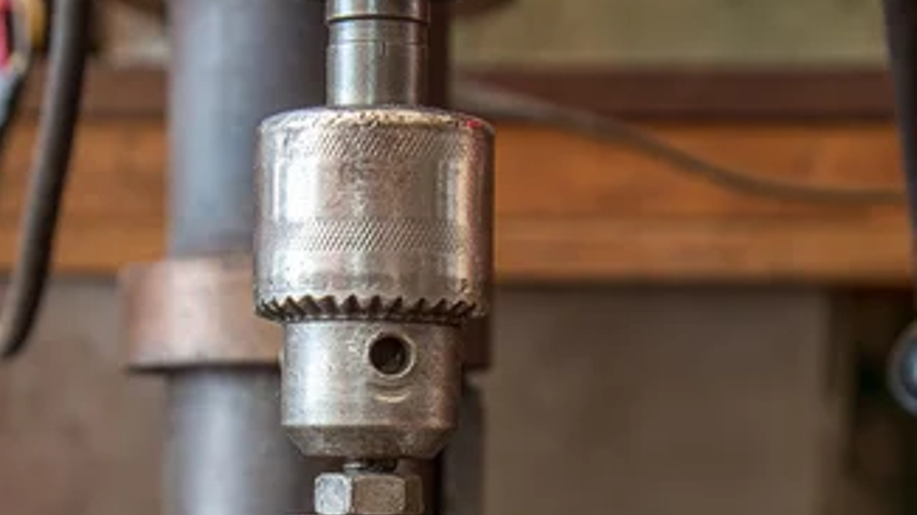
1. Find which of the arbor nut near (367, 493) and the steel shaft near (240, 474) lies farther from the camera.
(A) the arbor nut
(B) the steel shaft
B
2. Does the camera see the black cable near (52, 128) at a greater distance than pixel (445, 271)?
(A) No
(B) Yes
B
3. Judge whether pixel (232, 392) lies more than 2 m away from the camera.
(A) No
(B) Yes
A
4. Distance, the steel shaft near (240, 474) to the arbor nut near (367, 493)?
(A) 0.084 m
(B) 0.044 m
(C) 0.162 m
C
